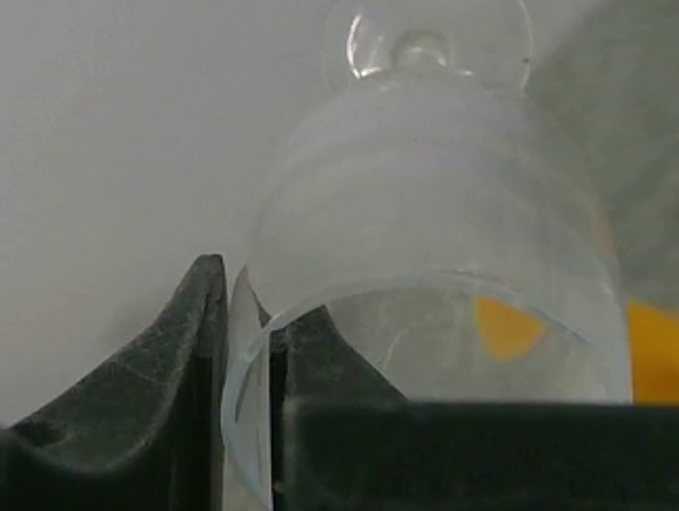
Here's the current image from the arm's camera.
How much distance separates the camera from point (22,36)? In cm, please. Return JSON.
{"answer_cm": 46.3}
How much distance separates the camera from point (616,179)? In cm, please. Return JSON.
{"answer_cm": 55.3}
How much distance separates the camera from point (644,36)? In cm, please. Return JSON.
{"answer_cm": 55.0}
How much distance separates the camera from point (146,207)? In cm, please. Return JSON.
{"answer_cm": 63.3}
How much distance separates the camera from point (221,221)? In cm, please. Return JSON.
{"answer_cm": 67.8}
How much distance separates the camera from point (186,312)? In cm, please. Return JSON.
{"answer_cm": 11.5}
